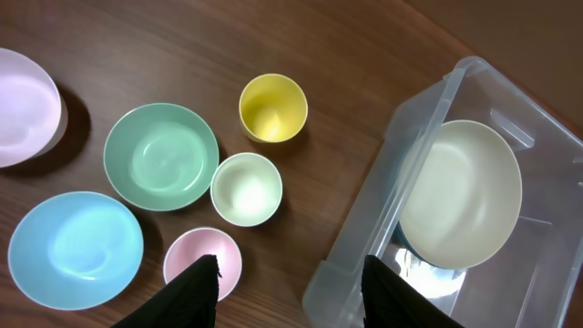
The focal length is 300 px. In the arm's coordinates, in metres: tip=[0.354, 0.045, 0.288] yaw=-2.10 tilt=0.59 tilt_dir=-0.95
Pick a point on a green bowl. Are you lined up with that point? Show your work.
Green bowl: at (160, 153)
Going straight down, the gripper lands at: (231, 209)
Gap right in the image ~ -0.085 m
Gap up in the image ~ 0.066 m
Image right, in the arm's axes = (cos(yaw), sin(yaw)) = (cos(-2.10), sin(-2.10)) = (-0.505, -0.863)
Image up, in the arm's axes = (-sin(yaw), cos(yaw)) = (0.863, -0.505)
Move = gap right * image right + gap up * image up = -0.085 * (-0.505, -0.863) + 0.066 * (0.863, -0.505) = (0.100, 0.040) m
Goal = tip + move = (0.354, 0.045) + (0.100, 0.040) = (0.454, 0.085) m
Distance to move = sqrt(0.100**2 + 0.040**2) = 0.108 m
Lined up (within 0.02 m)? 0.108 >= 0.02, so no
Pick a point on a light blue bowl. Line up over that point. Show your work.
Light blue bowl: at (76, 249)
Going straight down, the gripper lands at: (231, 209)
Gap right in the image ~ -0.172 m
Gap up in the image ~ -0.047 m
Image right, in the arm's axes = (cos(yaw), sin(yaw)) = (cos(-2.10), sin(-2.10)) = (-0.505, -0.863)
Image up, in the arm's axes = (-sin(yaw), cos(yaw)) = (0.863, -0.505)
Move = gap right * image right + gap up * image up = -0.172 * (-0.505, -0.863) + (-0.047) * (0.863, -0.505) = (0.046, 0.172) m
Goal = tip + move = (0.354, 0.045) + (0.046, 0.172) = (0.400, 0.217) m
Distance to move = sqrt(0.046**2 + 0.172**2) = 0.178 m
Lined up before the move (within 0.02 m)? 0.178 >= 0.02, so no
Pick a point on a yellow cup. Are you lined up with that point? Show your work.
Yellow cup: at (271, 101)
Going straight down, the gripper lands at: (231, 209)
Gap right in the image ~ 0.051 m
Gap up in the image ~ 0.139 m
Image right, in the arm's axes = (cos(yaw), sin(yaw)) = (cos(-2.10), sin(-2.10)) = (-0.505, -0.863)
Image up, in the arm's axes = (-sin(yaw), cos(yaw)) = (0.863, -0.505)
Move = gap right * image right + gap up * image up = 0.051 * (-0.505, -0.863) + 0.139 * (0.863, -0.505) = (0.094, -0.114) m
Goal = tip + move = (0.354, 0.045) + (0.094, -0.114) = (0.448, -0.069) m
Distance to move = sqrt(0.094**2 + (-0.114)**2) = 0.148 m
Lined up (within 0.02 m)? 0.148 >= 0.02, so no
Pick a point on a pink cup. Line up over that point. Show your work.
Pink cup: at (33, 110)
Going straight down, the gripper lands at: (231, 209)
Gap right in the image ~ -0.222 m
Gap up in the image ~ 0.110 m
Image right, in the arm's axes = (cos(yaw), sin(yaw)) = (cos(-2.10), sin(-2.10)) = (-0.505, -0.863)
Image up, in the arm's axes = (-sin(yaw), cos(yaw)) = (0.863, -0.505)
Move = gap right * image right + gap up * image up = -0.222 * (-0.505, -0.863) + 0.110 * (0.863, -0.505) = (0.207, 0.136) m
Goal = tip + move = (0.354, 0.045) + (0.207, 0.136) = (0.561, 0.181) m
Distance to move = sqrt(0.207**2 + 0.136**2) = 0.248 m
Lined up before the move (within 0.02 m)? 0.248 >= 0.02, so no
